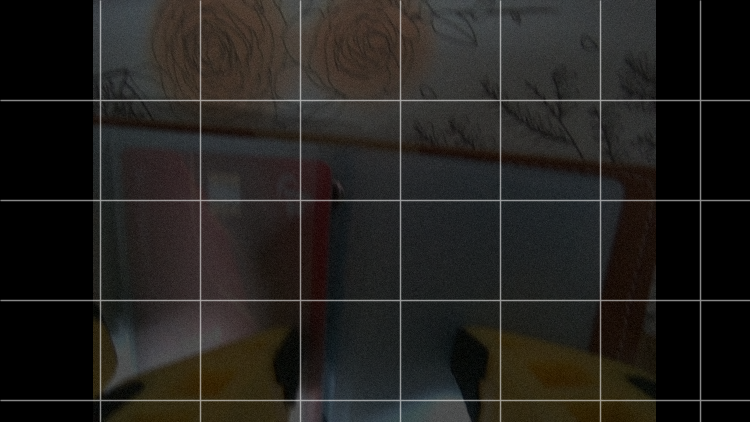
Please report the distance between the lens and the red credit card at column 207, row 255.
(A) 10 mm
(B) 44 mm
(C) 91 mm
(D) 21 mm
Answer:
C
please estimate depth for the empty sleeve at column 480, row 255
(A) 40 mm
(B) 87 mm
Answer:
B
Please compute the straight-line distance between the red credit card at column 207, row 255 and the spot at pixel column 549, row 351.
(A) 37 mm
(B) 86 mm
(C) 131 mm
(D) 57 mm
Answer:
B
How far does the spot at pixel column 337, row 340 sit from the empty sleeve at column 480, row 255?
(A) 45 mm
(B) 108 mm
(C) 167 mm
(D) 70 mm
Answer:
A
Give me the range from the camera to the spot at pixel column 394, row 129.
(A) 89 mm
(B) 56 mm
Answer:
A
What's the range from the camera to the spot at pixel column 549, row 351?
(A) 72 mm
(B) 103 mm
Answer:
A
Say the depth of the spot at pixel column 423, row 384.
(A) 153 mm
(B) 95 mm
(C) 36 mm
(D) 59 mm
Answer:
B
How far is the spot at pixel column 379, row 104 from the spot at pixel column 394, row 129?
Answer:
8 mm
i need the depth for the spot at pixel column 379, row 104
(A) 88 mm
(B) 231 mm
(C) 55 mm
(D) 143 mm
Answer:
A
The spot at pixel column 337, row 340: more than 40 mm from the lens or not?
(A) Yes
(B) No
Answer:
A
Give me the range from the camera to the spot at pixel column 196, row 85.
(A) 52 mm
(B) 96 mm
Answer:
B
